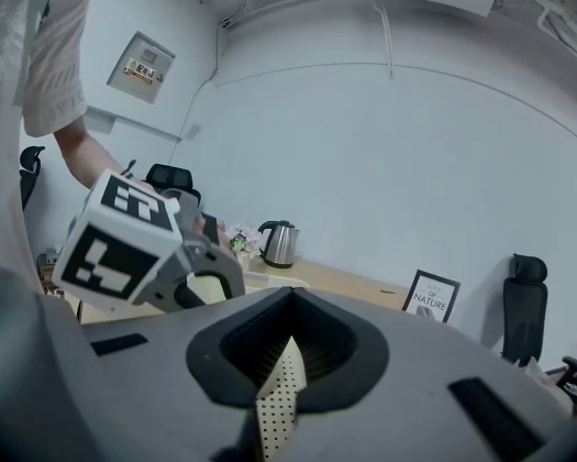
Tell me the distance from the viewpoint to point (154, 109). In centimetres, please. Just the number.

99.3

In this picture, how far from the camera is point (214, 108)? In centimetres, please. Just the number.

125.4

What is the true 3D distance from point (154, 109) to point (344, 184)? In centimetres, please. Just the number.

170.7

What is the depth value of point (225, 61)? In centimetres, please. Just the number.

119.1

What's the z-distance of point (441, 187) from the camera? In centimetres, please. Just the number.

66.5

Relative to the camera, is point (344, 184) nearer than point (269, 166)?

Yes.

